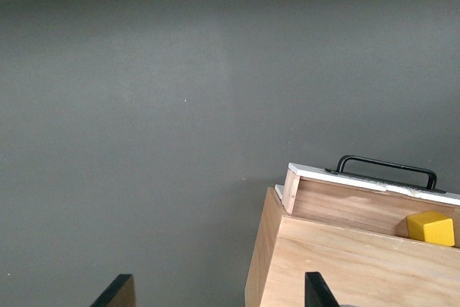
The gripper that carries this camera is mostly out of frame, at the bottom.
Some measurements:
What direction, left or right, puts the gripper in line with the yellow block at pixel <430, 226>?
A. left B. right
B
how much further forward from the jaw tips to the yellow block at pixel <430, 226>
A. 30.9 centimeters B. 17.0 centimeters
A
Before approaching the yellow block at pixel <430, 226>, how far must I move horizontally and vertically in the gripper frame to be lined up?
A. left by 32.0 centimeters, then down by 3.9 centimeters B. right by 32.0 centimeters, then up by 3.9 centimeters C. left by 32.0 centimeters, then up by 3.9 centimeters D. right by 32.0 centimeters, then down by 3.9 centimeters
D
